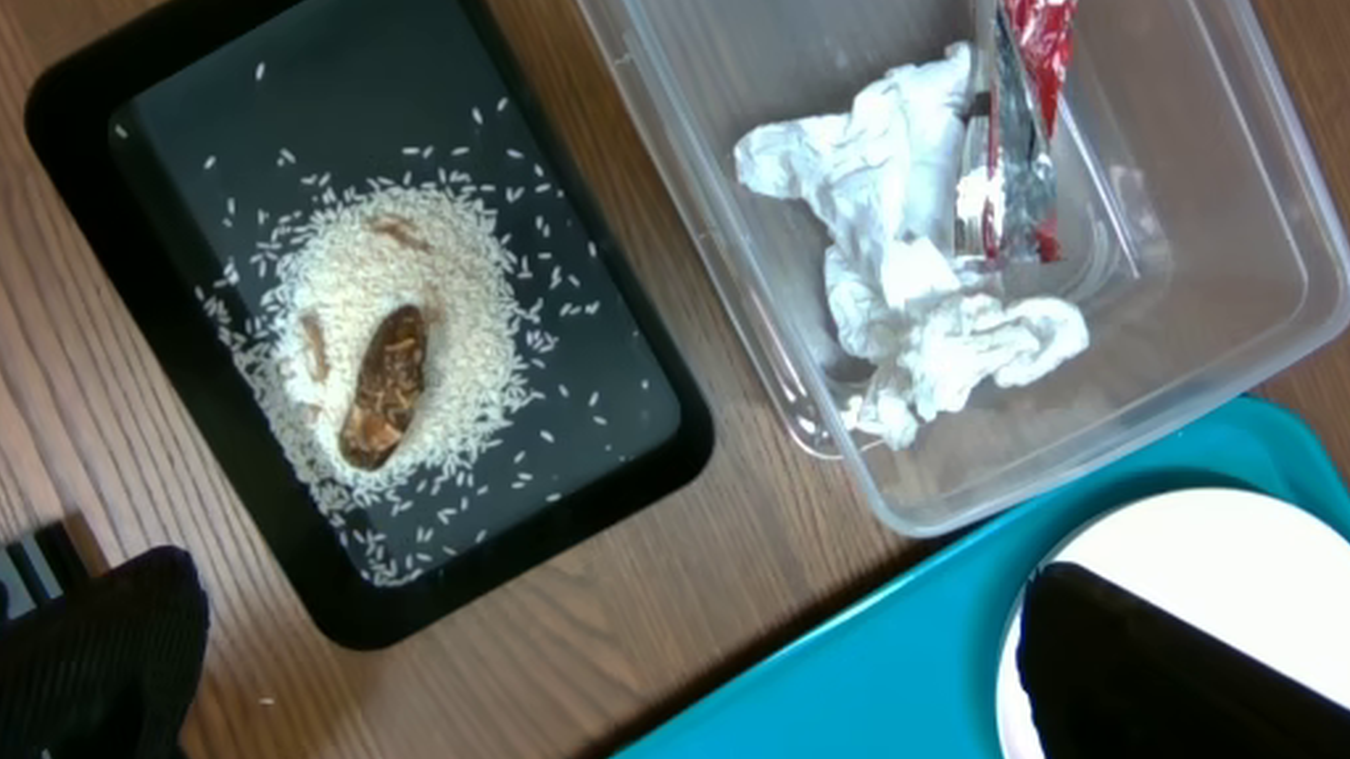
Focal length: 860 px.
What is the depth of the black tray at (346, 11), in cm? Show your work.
Physical span ≈ 19.2 cm
Opposite edges: (174, 383), (567, 164)
Span in pixels = √((567 - 174)² + (383 - 164)²) = 450 px
Depth = focal length × physical span / span in pixels = 860 × 19.2 / 450 = 36.7 cm
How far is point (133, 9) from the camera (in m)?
0.365
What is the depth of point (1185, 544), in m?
0.394
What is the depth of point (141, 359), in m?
0.377
